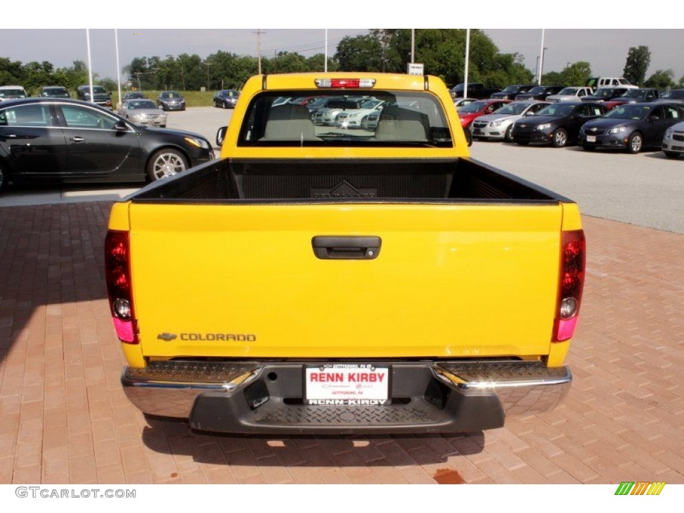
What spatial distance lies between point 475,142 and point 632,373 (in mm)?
20213

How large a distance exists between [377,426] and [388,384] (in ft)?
0.62

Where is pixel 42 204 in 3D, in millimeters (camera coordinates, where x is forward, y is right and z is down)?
(10547, -4982, -861)

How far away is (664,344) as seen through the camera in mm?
4977

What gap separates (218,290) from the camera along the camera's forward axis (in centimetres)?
266

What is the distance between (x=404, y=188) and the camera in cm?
460

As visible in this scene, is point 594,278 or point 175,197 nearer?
point 175,197

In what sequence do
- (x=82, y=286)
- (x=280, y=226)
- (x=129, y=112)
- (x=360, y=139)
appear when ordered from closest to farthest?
(x=280, y=226) < (x=360, y=139) < (x=82, y=286) < (x=129, y=112)

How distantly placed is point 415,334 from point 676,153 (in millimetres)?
18384

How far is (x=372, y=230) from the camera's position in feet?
8.65

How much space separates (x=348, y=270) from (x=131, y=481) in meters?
1.61

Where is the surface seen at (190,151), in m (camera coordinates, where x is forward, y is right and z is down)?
(12.09, -2.90, -2.00)

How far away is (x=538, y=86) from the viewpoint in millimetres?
42594

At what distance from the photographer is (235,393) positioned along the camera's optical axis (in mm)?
2705

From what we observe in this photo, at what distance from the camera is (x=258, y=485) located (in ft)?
10.4

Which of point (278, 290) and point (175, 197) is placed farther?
point (175, 197)

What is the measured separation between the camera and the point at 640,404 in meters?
4.02

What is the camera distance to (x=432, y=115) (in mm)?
4879

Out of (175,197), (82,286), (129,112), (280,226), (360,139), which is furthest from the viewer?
(129,112)

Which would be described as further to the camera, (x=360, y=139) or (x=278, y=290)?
(x=360, y=139)

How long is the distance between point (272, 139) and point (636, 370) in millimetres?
3147

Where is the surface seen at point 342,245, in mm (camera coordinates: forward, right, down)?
(2639, 1, -46)

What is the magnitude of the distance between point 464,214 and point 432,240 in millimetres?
171
